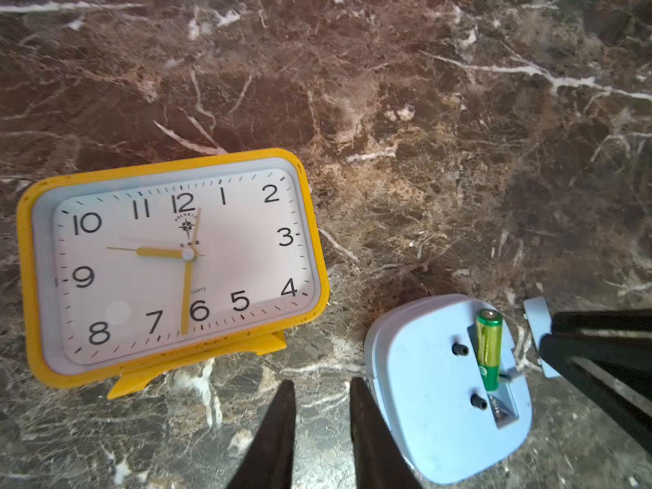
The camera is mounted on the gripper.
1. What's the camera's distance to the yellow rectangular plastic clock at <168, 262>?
153 mm
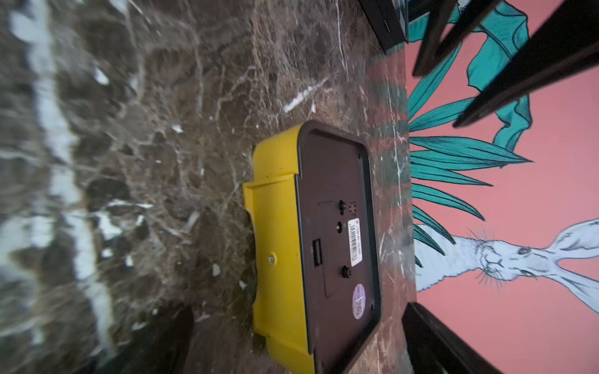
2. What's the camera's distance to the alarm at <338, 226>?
145 mm
